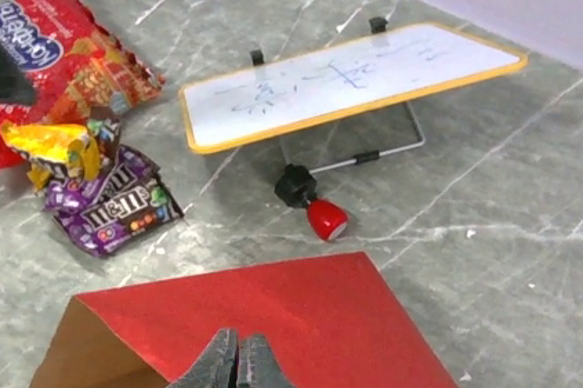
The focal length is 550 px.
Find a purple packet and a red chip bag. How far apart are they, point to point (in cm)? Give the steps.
Purple packet: at (147, 206), depth ~ 55.4 cm
Red chip bag: at (79, 68), depth ~ 58.6 cm
Difference across the image ~ 17.4 cm
Depth difference = 58.6 - 55.4 = 3.2 cm
Total distance = sqrt(difference across the image**2 + depth difference**2) = sqrt(17.4**2 + 3.2**2) = 17.7 cm
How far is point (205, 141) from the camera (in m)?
0.45
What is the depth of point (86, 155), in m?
0.52
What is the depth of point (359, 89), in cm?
48.0
